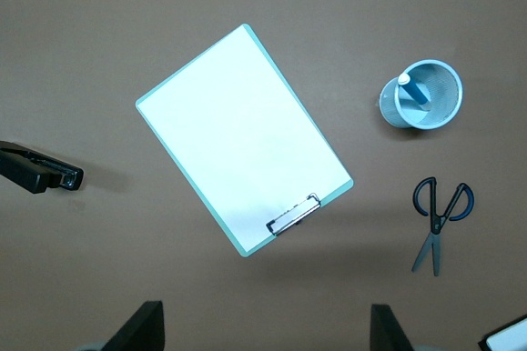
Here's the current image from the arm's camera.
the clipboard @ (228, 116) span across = 22 cm
